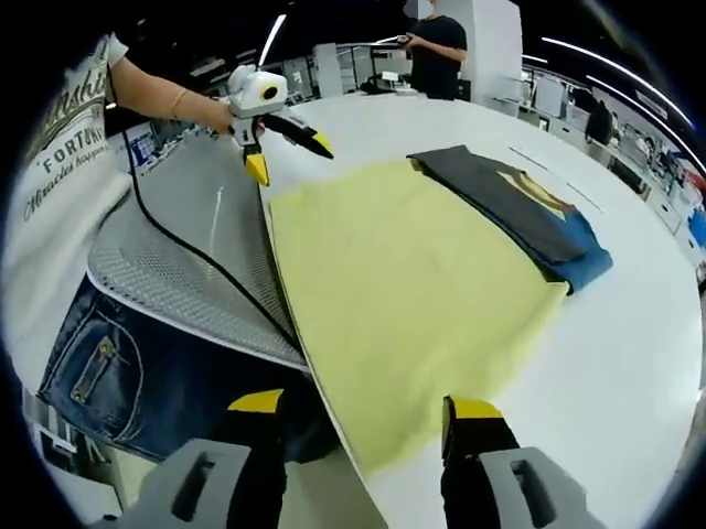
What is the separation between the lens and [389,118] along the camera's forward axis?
0.61 metres

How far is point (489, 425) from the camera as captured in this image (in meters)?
0.07

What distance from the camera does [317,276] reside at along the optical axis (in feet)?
0.72

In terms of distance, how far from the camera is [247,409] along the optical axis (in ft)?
0.27

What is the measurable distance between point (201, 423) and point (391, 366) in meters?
0.18

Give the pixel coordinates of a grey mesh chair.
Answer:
(188,254)

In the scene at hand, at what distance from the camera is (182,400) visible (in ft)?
0.44

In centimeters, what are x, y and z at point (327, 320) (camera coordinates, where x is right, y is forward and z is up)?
(-2.9, 19.0, -2.8)

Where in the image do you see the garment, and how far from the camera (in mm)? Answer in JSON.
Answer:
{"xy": [519, 209], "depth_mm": 253}

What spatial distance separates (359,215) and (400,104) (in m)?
0.94

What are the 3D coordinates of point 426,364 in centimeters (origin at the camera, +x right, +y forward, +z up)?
(4.6, 15.9, -5.6)

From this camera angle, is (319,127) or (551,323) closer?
(551,323)

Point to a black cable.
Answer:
(235, 282)

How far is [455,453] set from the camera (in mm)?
63

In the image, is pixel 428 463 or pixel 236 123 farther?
pixel 236 123

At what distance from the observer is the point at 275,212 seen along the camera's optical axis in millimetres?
303

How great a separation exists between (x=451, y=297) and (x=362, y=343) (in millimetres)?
86

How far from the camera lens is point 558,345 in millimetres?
146

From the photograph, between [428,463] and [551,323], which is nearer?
[428,463]

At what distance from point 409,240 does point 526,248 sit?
0.14m

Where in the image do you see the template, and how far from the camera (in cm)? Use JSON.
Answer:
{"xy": [408, 281], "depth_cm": 20.6}
